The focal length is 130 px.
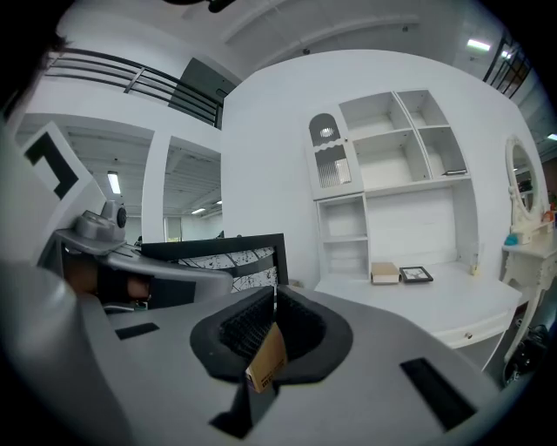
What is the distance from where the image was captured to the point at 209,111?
1.801 metres

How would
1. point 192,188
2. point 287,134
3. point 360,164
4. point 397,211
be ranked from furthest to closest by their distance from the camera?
point 192,188
point 287,134
point 360,164
point 397,211

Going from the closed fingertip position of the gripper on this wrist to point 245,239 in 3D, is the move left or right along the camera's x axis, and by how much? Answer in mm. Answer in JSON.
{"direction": "left", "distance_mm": 29}

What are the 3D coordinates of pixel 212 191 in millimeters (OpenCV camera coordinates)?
(-2043, -941, 3808)

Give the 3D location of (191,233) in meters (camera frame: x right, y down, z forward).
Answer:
(-3.891, 0.531, 5.299)

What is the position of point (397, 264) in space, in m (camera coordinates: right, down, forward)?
(0.824, 0.298, 0.699)

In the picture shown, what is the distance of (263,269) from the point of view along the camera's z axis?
16.1 centimetres

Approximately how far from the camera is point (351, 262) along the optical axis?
0.871 m

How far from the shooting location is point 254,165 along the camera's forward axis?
1.411m

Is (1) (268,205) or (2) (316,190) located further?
(1) (268,205)

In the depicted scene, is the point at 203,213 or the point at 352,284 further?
the point at 203,213

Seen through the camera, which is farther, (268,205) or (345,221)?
(268,205)

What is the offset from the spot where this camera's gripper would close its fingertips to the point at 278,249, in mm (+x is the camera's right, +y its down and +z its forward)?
(8, -16, 64)

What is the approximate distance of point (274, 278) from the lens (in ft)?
0.557

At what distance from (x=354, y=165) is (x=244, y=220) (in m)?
1.213

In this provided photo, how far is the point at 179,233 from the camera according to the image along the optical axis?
5.242 m

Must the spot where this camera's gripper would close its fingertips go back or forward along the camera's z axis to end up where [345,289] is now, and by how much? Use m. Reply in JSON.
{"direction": "forward", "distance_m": 0.494}

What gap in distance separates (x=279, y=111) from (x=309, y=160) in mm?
959

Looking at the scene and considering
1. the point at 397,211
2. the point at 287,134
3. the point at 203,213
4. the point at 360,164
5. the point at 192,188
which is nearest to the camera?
the point at 397,211

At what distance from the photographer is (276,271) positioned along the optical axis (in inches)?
6.80

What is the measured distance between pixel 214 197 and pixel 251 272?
4.425m

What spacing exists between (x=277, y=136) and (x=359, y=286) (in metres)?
1.469

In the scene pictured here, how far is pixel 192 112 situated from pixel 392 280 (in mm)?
3161

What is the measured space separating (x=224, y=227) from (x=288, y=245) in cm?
98.3

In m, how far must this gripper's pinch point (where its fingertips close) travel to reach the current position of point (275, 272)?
0.068

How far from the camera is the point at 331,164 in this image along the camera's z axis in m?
0.719

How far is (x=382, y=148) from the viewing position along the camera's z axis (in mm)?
694
